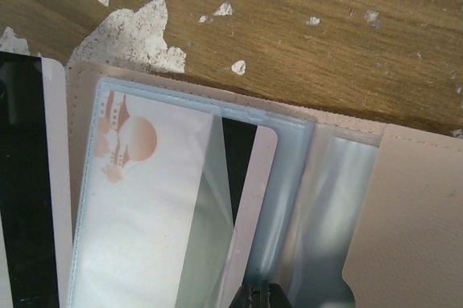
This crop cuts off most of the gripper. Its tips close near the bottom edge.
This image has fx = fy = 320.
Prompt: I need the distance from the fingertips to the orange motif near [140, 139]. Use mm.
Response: 60

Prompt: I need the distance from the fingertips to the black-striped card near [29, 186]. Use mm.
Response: 76

